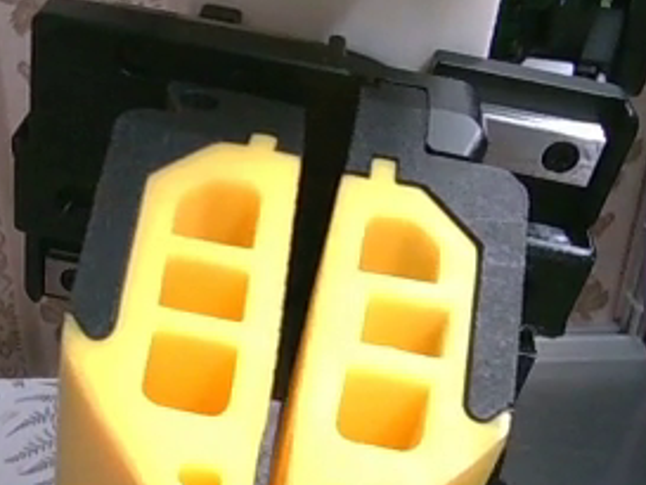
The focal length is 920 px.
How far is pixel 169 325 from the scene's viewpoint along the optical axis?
0.362ft

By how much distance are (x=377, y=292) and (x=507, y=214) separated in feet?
0.078

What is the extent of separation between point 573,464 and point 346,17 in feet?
1.866

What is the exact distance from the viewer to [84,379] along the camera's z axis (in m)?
0.104

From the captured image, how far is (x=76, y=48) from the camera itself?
142 millimetres

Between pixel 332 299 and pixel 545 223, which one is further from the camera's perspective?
pixel 545 223

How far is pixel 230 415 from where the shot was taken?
105 mm

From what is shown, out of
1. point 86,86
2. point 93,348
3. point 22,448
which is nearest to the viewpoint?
point 93,348

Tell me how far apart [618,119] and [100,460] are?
104 millimetres

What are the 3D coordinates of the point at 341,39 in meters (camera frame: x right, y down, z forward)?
(0.003, -0.033, 0.157)

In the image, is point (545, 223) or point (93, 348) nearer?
point (93, 348)

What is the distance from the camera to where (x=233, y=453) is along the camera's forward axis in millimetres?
102

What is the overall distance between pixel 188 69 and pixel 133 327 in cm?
5.0

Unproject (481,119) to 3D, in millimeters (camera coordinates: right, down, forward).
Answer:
(24, -18, 146)

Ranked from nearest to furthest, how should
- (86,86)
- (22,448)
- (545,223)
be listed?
(86,86)
(545,223)
(22,448)

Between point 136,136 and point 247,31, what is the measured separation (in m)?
0.030

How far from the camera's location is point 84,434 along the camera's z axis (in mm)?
106

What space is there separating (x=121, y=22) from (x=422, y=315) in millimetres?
65

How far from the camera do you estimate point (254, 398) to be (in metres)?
0.107

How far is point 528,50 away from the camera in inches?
11.11

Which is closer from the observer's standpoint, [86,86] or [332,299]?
[332,299]

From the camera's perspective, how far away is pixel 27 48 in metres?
0.674

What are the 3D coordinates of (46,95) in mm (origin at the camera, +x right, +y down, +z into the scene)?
(-44, -23, 146)
